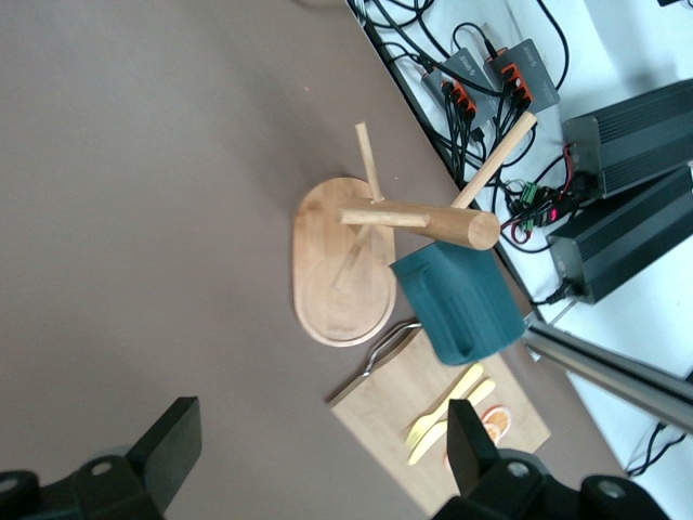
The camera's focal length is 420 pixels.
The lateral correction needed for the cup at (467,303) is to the right.
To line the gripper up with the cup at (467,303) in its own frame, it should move 9.6 cm right and 2.1 cm up.
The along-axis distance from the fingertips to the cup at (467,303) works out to 14.8 cm.
